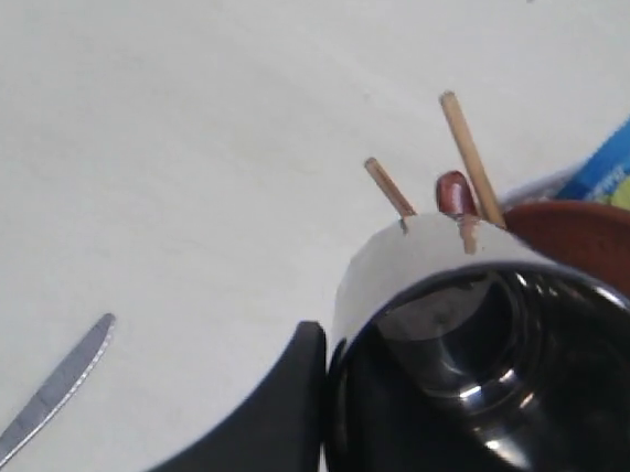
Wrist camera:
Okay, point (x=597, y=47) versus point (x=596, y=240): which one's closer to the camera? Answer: point (x=596, y=240)
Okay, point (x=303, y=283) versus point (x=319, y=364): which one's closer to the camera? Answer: point (x=319, y=364)
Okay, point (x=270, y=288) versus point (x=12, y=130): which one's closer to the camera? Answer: point (x=270, y=288)
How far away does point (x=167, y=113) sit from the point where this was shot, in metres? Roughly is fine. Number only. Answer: 0.37
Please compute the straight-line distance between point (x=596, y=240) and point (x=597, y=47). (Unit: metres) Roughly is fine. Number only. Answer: 0.19
